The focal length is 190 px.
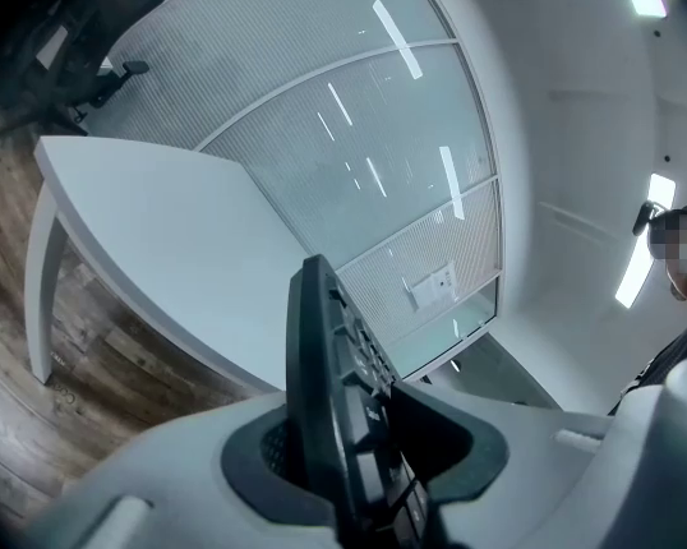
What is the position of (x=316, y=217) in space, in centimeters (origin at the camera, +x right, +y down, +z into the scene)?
(-17.5, -35.9, 120.6)

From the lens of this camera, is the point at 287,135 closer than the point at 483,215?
Yes

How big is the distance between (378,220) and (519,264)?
2.00 metres

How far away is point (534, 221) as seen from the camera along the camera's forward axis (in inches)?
61.63

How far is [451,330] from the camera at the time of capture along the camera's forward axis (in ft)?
7.11

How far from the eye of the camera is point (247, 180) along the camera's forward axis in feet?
2.96

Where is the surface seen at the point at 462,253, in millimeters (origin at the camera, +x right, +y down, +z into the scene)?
(1118, -217, 1620)

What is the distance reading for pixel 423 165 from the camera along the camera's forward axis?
1181 millimetres

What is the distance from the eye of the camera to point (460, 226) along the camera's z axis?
147.6 cm

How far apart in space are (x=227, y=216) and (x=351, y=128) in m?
0.93

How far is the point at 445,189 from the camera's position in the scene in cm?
129.2

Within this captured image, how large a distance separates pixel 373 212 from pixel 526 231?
1881mm

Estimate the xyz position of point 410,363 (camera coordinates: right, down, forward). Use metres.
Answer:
(0.870, 1.167, 2.273)

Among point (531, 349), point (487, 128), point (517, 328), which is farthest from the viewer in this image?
point (517, 328)

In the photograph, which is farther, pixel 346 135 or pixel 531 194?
pixel 531 194

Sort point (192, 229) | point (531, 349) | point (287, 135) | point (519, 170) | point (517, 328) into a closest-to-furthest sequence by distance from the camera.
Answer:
point (192, 229), point (287, 135), point (519, 170), point (531, 349), point (517, 328)

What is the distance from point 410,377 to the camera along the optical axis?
2.44 meters

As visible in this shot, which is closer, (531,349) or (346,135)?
(346,135)

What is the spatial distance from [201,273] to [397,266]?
4.604 feet

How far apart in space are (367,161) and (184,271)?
1.16 m

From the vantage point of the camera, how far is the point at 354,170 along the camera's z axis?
3.679 feet

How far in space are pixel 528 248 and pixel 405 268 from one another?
1.73 metres

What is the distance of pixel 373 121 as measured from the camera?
999 millimetres
